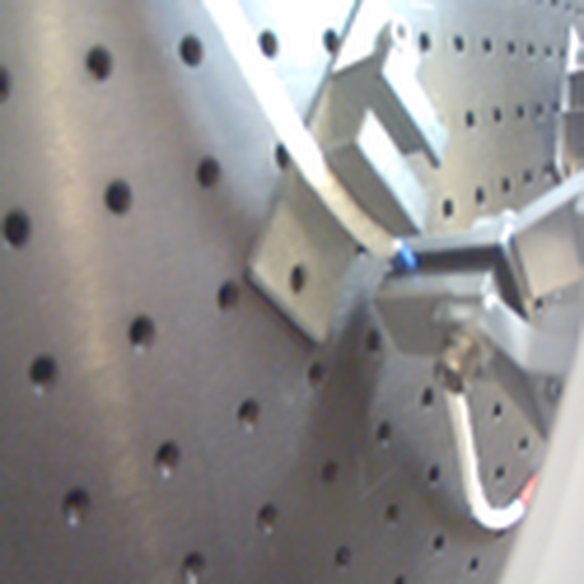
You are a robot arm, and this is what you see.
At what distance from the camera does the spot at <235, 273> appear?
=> I'd estimate 133mm.
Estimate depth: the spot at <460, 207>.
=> Around 195mm.
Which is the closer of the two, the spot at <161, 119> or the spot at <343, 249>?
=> The spot at <161, 119> is closest.
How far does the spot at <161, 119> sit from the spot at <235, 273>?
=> About 37mm apart.
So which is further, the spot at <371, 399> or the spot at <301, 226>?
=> My answer is the spot at <371, 399>.
